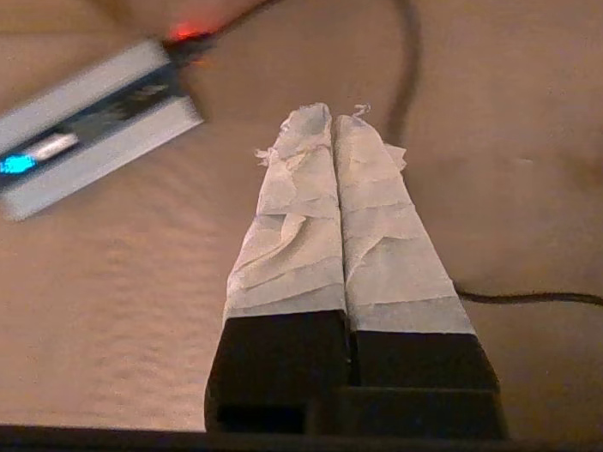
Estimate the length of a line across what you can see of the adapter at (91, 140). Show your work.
Actual size ≈ 10.0 cm
Edges: (61, 84), (108, 173)
Size in pixels = √((108 − 61)² + (173 − 84)²) = 101 px
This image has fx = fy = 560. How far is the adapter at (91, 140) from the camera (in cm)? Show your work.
Depth = focal length × actual size / size in pixels = 560 × 10.0 / 101 = 55.4 cm
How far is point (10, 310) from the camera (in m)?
0.605
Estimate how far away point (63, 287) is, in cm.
60.4
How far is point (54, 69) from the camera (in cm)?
59.9
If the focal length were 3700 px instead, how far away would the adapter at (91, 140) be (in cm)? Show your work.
Depth = focal length × actual size / size in pixels = 3700 × 10.0 / 101 = 366.3 cm
